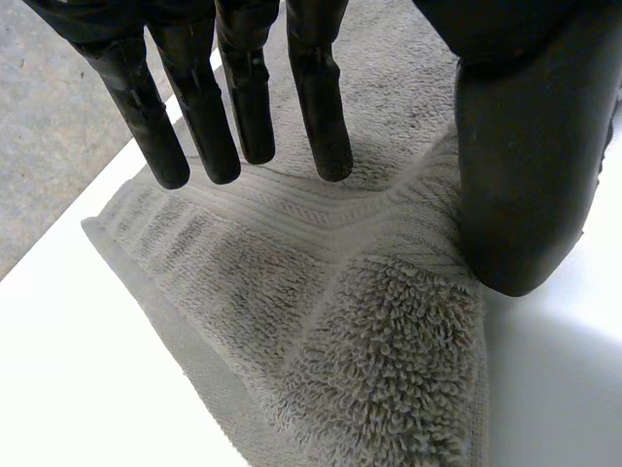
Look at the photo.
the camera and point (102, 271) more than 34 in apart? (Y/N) N
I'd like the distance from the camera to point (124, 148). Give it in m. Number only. 0.565
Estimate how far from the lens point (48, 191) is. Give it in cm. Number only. 52.8
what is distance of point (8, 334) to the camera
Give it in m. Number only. 0.387
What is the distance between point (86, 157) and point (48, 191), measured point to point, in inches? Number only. 2.8
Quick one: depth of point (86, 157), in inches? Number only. 21.5
